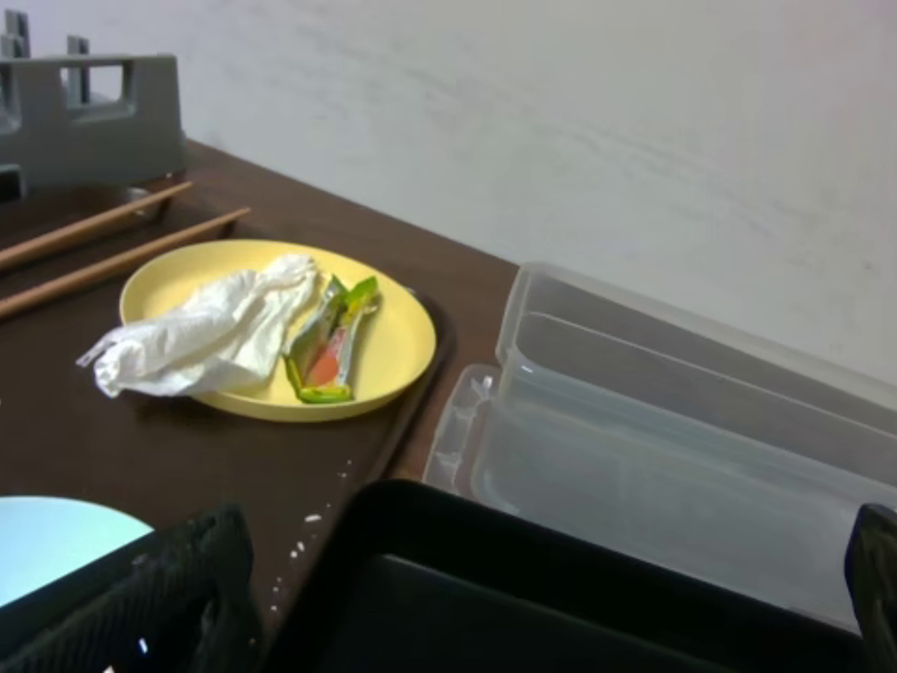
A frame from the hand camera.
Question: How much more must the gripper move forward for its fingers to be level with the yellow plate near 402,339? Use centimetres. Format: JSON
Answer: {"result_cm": 30.7}

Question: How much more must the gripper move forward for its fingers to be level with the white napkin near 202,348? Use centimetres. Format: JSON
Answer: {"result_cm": 21.8}

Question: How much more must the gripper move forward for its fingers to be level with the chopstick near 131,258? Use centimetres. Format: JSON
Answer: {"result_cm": 30.4}

